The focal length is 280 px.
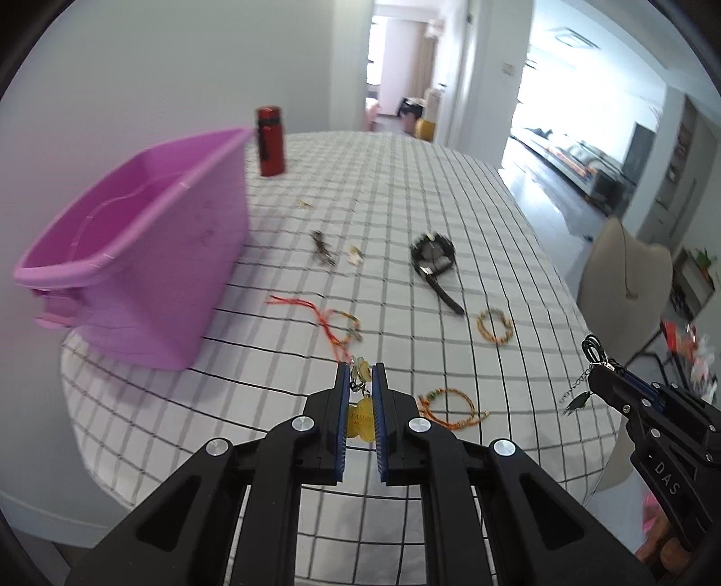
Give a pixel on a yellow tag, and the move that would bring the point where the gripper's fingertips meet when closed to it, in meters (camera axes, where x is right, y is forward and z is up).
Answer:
(360, 421), offset (0.000, -0.024, -0.015)

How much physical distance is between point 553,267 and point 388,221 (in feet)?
1.16

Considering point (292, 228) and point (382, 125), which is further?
point (382, 125)

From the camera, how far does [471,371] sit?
0.30 metres

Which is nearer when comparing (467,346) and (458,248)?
(467,346)

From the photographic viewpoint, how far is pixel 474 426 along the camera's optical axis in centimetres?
25.7

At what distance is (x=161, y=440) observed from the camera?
21.1 cm

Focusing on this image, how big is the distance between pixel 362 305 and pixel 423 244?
0.13 meters

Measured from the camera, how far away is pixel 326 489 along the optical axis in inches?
8.19

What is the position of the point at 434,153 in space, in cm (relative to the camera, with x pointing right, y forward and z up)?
(26.1, 86.0, 52.6)

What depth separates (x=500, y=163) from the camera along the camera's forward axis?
6.274 feet

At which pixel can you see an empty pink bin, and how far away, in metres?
(136, 270), 0.160 metres

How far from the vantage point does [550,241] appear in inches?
86.57

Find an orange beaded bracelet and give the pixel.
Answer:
(451,407)

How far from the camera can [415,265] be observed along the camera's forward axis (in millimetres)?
403

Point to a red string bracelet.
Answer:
(330, 321)

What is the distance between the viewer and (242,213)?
1.286 feet

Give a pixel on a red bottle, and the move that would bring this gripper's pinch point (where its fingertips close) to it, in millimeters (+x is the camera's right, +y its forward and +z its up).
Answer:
(269,141), offset (-222, 434, 424)

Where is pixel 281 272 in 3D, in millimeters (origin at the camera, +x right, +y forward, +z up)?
(-116, 392, 42)

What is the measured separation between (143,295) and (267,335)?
0.16 metres

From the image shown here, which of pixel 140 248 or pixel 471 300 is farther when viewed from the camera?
pixel 471 300

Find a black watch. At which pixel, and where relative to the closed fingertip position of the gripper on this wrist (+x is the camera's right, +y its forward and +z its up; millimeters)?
[432, 258], offset (112, 289, 102)

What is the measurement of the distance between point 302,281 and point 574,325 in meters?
0.45
